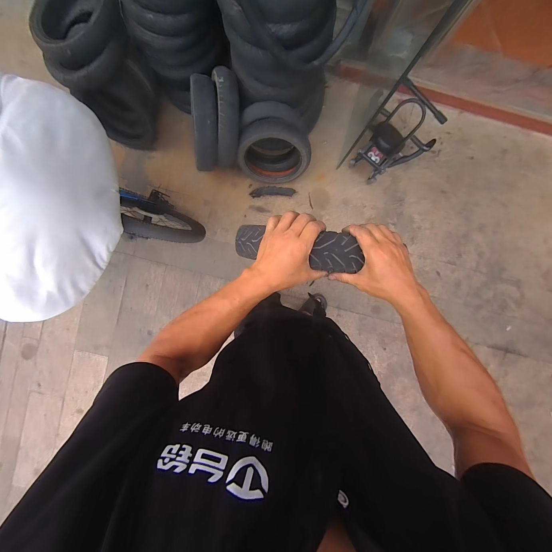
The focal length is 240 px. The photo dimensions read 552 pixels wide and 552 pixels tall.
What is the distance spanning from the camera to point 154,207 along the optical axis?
1.001 metres

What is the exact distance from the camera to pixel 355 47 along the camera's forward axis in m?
1.115

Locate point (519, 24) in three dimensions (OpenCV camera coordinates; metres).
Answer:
(1.156, -1.194, 1.128)

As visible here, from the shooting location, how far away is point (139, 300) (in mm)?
1286

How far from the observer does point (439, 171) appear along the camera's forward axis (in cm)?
122.5

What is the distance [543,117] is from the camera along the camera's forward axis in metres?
1.100

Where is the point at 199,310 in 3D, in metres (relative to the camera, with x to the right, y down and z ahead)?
(-0.114, 0.051, 0.353)

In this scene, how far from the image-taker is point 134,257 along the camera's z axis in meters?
1.281

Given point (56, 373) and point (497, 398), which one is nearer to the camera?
point (497, 398)

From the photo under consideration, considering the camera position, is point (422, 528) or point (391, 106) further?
point (391, 106)

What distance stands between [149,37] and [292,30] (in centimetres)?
56.5

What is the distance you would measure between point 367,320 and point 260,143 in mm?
1077

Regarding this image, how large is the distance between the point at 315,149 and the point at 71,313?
1.547 meters

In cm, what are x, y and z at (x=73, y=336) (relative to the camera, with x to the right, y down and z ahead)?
(-108.7, 32.7, 127.5)

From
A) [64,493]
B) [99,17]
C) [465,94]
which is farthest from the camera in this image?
[465,94]

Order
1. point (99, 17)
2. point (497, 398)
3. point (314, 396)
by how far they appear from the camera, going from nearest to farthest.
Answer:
point (314, 396), point (497, 398), point (99, 17)

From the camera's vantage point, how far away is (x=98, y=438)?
0.190 m

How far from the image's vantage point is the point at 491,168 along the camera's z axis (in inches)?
47.15

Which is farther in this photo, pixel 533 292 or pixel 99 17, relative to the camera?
pixel 533 292

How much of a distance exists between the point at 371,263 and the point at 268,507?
0.294 m

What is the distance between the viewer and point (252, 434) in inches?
7.77

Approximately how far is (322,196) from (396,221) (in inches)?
16.15

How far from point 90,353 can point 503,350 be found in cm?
220.9
